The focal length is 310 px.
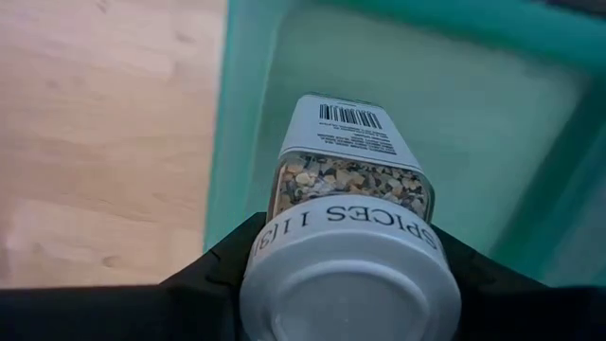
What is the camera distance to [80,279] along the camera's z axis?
0.751ft

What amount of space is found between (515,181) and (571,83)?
0.198 ft

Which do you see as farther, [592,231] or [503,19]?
[592,231]

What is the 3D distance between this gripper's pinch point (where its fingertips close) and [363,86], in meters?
0.092

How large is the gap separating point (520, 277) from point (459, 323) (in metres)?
0.016

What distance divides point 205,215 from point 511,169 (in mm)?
195

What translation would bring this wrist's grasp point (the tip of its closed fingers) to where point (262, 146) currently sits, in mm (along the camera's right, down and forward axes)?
(-36, -34, 75)

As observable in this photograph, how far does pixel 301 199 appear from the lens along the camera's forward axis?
8.0 centimetres

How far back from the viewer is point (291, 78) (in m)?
0.168

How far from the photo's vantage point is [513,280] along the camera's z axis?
0.199ft

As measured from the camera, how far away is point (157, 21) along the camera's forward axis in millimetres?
157

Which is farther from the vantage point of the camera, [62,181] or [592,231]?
[62,181]

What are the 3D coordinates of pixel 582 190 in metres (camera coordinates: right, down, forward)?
(0.160, 0.011, 0.174)

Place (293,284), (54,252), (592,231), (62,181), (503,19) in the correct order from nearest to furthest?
1. (293,284)
2. (503,19)
3. (592,231)
4. (62,181)
5. (54,252)

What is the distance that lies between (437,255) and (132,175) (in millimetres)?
190

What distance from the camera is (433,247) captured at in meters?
0.063

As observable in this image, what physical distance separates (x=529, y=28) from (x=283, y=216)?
0.551 ft

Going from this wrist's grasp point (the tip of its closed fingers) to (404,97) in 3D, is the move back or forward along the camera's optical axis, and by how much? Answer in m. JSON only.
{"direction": "forward", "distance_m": 0.061}

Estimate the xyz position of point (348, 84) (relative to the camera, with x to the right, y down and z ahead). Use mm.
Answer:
(24, -48, 169)

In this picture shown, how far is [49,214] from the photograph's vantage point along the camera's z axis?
0.676 feet

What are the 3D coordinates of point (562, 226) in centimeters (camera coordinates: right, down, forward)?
(15.6, 3.3, 18.3)

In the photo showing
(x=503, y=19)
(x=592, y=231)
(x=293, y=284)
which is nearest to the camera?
(x=293, y=284)

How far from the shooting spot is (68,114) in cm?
17.8

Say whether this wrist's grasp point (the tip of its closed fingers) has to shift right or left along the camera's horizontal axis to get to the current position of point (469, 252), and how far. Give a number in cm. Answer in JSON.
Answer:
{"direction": "right", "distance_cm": 2.9}

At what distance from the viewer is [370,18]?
0.156 meters

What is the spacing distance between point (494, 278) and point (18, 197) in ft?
0.881
